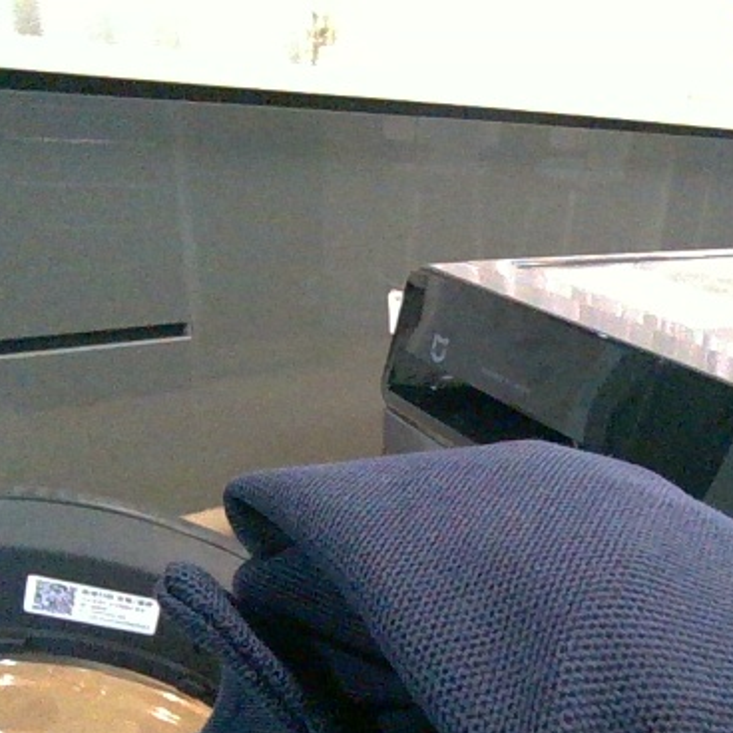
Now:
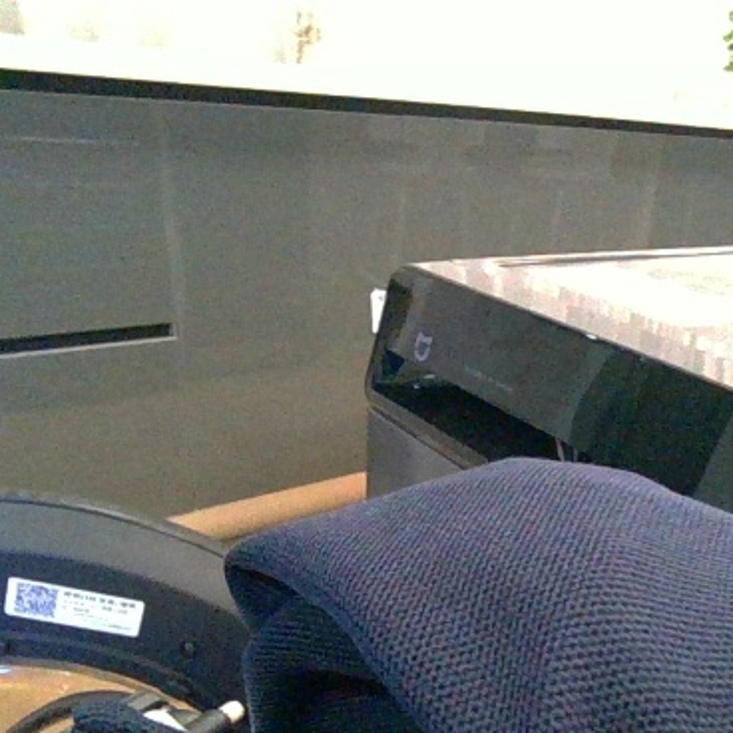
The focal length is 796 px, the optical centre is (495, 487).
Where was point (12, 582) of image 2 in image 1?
[32, 580]
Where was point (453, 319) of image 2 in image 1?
[468, 320]
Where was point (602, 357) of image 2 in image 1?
[615, 357]
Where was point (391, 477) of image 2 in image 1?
hidden
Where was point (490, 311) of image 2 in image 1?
[505, 312]
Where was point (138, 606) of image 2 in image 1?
[153, 603]
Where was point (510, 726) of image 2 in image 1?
on the gripper
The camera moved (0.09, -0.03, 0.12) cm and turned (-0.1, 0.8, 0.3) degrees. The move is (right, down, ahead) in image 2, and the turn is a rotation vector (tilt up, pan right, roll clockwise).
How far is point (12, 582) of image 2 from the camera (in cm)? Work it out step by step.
Match in image 1: (32, 580)
Lens distortion: small
Corrected for the turn = (32, 580) rotated by (0.1, -0.8, -0.3) degrees = (18, 582)
Disparity in x = 18 − 12 = 6 px, too small to triangulate
Depth by eye ≈ 42.1 cm
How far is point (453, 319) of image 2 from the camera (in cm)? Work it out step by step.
Match in image 1: (468, 320)
Lens distortion: small
Corrected for the turn = (468, 320) rotated by (0.1, -0.8, -0.3) degrees = (456, 319)
Disparity in x = 456 − 453 = 3 px, too small to triangulate
Depth by eye ≈ 43.7 cm
